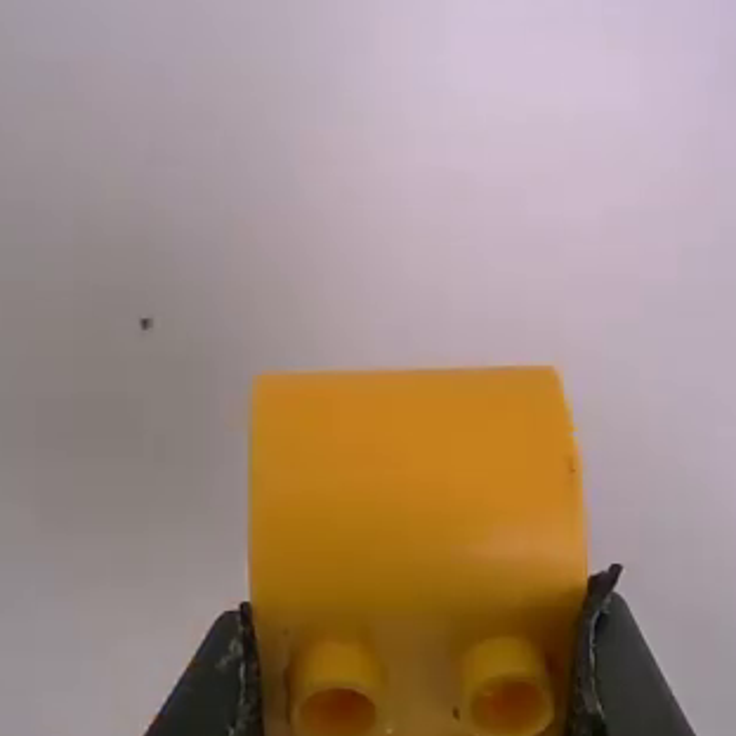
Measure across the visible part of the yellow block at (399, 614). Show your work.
Physical size ≈ 2.8 cm
Edge pixels: (256, 618), (579, 610)
Apparent size = √((579 - 256)² + (618 - 610)²) = 323 px
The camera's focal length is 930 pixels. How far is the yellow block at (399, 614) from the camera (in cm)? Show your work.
Depth = focal length · physical size / apparent size = 930 · 2.8 / 323 = 8.1 cm
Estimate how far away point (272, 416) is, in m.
0.087
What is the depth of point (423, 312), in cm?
19.2
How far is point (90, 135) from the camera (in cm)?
17.7
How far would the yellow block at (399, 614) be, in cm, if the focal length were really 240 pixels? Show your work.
Depth = focal length · physical size / apparent size = 240 · 2.8 / 323 = 2.1 cm
